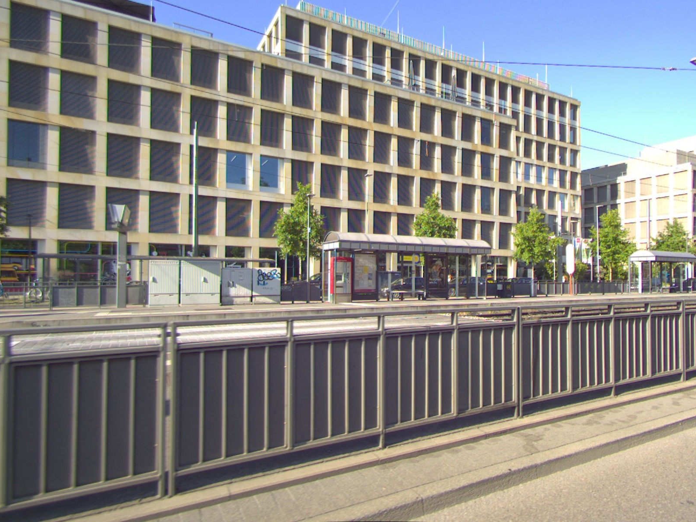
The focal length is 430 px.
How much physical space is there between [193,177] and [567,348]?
94.7 ft

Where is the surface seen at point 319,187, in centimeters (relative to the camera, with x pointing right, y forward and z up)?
(-247, 3895, 640)

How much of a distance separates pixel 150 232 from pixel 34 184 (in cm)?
744

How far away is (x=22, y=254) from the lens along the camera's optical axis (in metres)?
29.8

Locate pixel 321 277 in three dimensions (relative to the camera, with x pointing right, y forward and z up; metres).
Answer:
(-1.17, 19.12, -0.69)

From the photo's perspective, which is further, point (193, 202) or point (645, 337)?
point (193, 202)

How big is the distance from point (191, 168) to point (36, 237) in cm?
1123

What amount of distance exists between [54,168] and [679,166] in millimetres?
83852

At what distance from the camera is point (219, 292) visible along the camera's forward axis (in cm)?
1724

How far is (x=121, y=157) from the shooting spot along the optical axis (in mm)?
32306

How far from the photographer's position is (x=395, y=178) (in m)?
42.2

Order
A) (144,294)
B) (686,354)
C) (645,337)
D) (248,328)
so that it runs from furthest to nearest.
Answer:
(144,294) → (248,328) → (686,354) → (645,337)

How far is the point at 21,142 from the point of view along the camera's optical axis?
2982 cm

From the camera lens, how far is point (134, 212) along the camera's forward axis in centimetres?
3268

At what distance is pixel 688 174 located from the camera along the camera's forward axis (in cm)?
6756

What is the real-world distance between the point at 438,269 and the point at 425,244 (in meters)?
2.80

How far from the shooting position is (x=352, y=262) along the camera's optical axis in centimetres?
1977

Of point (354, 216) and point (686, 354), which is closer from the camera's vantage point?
point (686, 354)

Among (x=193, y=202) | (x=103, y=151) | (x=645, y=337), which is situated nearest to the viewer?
(x=645, y=337)

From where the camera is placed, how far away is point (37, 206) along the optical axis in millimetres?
30149

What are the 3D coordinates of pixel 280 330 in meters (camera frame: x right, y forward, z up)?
(-1.73, 11.19, -1.73)

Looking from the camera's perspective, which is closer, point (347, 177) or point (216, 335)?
point (216, 335)

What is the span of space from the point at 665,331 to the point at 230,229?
33.5 m
